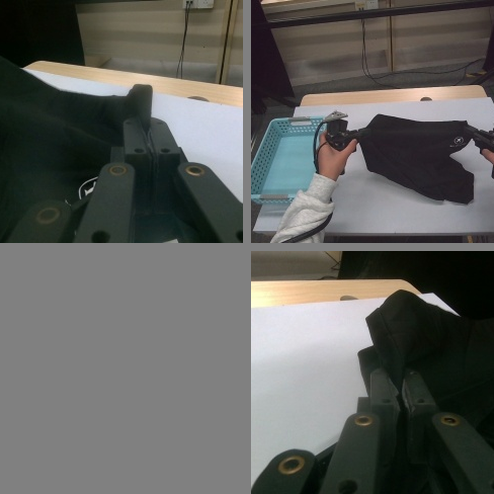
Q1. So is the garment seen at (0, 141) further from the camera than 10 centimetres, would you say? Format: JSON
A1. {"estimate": true}

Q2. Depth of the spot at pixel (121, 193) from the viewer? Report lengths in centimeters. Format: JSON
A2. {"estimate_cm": 6.0}

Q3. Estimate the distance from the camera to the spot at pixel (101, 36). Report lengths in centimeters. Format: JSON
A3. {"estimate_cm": 165.2}

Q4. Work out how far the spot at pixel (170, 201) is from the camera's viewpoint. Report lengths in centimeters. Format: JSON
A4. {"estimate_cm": 8.1}

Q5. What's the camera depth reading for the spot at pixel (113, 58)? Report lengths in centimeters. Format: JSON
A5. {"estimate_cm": 174.0}

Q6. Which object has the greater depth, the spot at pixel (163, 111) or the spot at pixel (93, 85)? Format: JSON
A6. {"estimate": "spot at pixel (93, 85)"}

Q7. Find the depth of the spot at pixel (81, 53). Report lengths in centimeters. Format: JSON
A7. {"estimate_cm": 139.5}

